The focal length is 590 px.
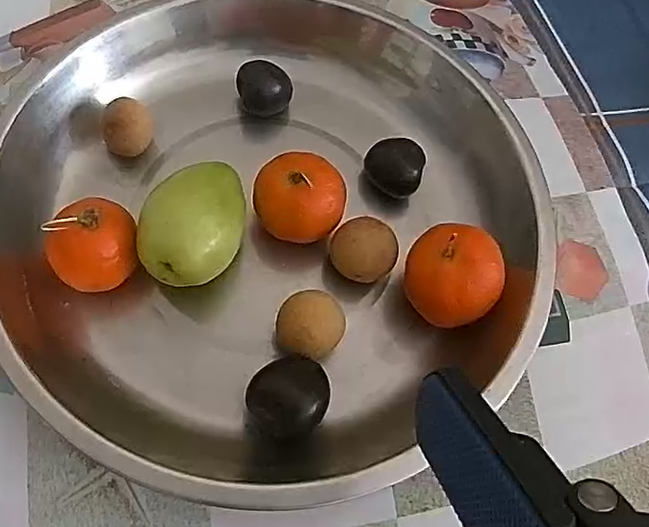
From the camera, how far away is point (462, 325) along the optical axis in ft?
0.771

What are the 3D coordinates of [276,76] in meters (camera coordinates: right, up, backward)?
(-0.020, 0.086, -0.264)

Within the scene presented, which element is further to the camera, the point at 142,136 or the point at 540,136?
the point at 540,136

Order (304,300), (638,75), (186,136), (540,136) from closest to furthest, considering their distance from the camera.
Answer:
1. (304,300)
2. (186,136)
3. (540,136)
4. (638,75)

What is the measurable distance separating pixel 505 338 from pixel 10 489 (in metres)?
0.191

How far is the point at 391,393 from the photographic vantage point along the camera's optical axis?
0.224 meters

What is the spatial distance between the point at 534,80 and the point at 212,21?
0.184m

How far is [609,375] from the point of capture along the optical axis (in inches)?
9.54

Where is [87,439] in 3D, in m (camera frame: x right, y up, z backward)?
(-0.072, -0.057, -0.169)

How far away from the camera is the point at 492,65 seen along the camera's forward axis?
314mm

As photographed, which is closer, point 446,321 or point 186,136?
point 446,321

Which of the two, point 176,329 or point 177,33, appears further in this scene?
point 177,33

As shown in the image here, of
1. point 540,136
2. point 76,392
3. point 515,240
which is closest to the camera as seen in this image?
point 76,392

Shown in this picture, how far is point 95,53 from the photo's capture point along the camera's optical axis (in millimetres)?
246

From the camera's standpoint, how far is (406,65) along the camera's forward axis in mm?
276

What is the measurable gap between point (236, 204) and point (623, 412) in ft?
0.632

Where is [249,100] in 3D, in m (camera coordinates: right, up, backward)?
(-0.033, 0.075, -0.264)

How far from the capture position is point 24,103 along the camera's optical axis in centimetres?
22.2

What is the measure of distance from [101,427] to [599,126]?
0.962ft

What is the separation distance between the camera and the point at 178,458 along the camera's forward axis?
184 millimetres

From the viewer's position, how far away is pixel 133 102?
245 millimetres

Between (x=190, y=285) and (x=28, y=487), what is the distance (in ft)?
0.323

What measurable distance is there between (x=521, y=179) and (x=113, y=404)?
187 millimetres
